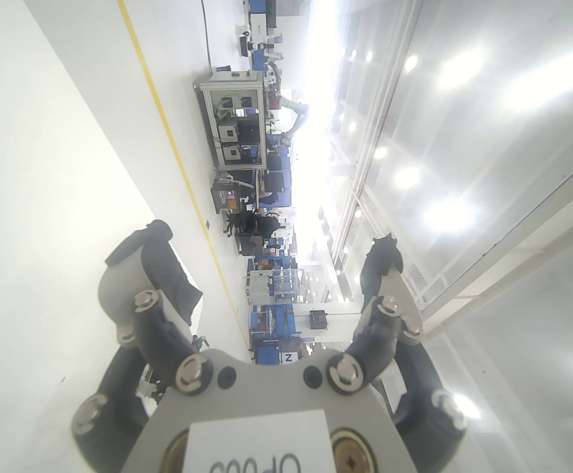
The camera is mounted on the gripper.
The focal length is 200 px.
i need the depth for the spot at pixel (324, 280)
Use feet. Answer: 28.4 ft.
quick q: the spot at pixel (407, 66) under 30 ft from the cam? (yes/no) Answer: Yes.
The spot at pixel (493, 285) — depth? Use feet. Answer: 15.0 ft.
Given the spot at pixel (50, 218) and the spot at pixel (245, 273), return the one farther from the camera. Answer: The spot at pixel (245, 273).
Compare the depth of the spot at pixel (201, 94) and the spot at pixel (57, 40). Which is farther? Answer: The spot at pixel (201, 94).
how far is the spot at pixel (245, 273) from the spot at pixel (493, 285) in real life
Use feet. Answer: 20.0 ft.
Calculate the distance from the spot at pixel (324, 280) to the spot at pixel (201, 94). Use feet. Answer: 25.3 ft.
